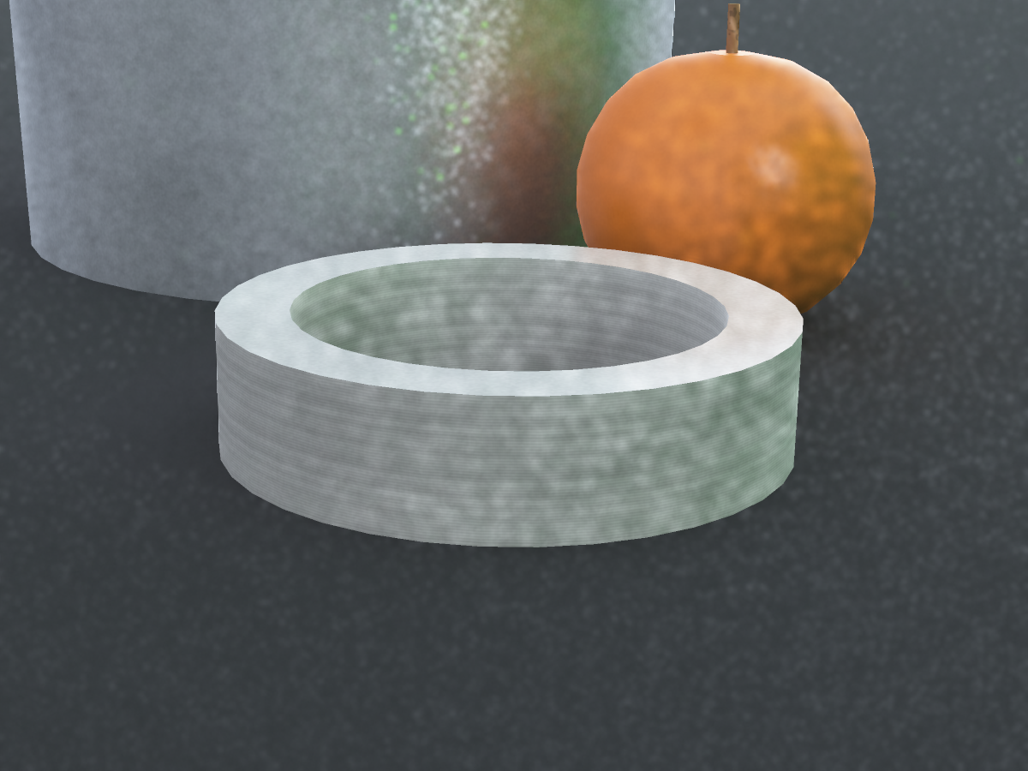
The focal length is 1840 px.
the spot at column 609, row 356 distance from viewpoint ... 35.6 cm
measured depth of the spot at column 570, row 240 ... 42.9 cm
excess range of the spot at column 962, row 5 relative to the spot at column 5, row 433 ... 78.8 cm
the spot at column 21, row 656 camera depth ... 24.0 cm
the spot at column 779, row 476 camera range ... 30.5 cm
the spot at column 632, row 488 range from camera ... 28.0 cm
